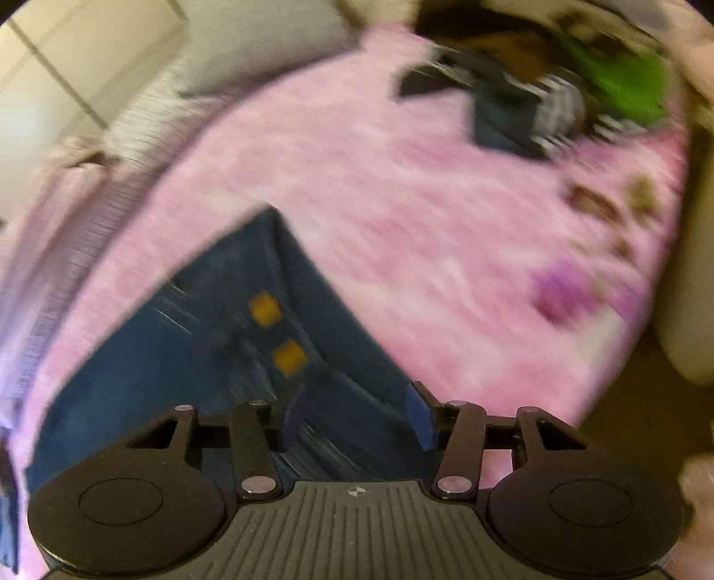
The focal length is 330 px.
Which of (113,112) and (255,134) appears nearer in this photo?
(255,134)

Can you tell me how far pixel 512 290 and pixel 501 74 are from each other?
24.8 centimetres

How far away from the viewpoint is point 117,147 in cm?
58.4

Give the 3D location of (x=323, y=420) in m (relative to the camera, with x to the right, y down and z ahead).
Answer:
(-0.020, 0.083, 0.233)

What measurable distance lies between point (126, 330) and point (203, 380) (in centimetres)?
24.4

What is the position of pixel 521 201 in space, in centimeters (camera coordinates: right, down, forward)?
(16.1, -10.0, 27.2)

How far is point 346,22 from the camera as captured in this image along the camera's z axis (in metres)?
0.569

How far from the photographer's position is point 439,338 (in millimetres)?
251

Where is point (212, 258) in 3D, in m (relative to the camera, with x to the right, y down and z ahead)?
(-0.186, -0.065, 0.415)

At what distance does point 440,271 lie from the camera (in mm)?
276

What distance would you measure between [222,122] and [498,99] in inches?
23.99

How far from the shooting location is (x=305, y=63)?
0.616 meters

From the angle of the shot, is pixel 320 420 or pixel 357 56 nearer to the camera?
pixel 320 420

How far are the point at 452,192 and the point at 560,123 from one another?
0.148 metres

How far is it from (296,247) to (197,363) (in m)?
0.168

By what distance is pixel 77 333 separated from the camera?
528 mm

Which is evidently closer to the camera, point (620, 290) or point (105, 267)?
point (620, 290)

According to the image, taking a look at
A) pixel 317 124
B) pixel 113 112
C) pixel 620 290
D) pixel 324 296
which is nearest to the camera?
pixel 620 290

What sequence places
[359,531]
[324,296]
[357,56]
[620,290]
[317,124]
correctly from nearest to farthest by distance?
[359,531]
[620,290]
[324,296]
[317,124]
[357,56]

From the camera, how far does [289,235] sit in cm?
36.9

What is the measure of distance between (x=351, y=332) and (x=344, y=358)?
0.025 m

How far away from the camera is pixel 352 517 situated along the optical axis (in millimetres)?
49

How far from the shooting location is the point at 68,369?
0.495 meters
